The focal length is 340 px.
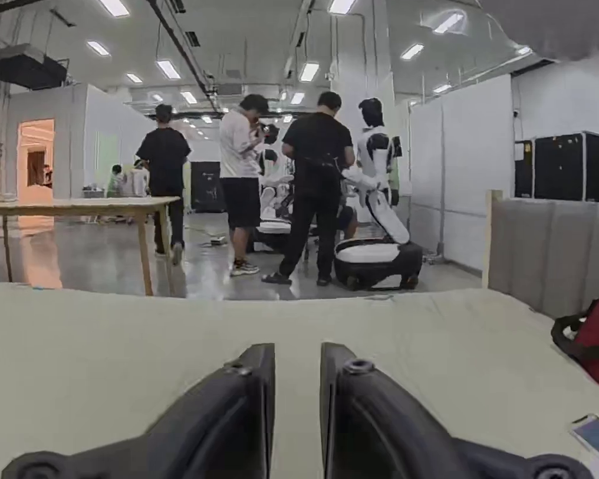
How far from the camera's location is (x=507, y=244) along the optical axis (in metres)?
1.014

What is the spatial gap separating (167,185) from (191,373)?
3.195 metres

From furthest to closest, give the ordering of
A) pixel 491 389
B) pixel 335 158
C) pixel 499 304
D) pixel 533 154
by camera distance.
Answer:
pixel 533 154, pixel 335 158, pixel 499 304, pixel 491 389

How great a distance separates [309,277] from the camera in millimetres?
2953

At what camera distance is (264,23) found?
661.0 centimetres

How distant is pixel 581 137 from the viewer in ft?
9.145

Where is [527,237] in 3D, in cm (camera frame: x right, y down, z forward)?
(72.0, 1.0, 90.2)

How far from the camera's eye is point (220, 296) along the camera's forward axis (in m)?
2.492

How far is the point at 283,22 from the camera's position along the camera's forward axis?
259.38 inches

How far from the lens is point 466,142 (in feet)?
9.204

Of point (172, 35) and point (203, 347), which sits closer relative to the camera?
point (203, 347)

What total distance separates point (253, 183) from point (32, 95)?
675.4 cm

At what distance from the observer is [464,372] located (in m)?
0.613

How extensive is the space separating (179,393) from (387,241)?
7.684ft

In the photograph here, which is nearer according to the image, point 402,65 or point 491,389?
point 491,389

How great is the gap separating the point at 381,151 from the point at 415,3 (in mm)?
5825

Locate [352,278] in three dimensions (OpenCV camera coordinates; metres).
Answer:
(0.411, 0.303, 2.561)

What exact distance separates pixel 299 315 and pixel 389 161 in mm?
1855

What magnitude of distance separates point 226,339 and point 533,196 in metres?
4.439

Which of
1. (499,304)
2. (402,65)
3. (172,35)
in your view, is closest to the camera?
(499,304)

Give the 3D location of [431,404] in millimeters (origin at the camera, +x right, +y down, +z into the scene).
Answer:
(232, 297, 525)

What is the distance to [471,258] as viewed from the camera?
9.435 ft
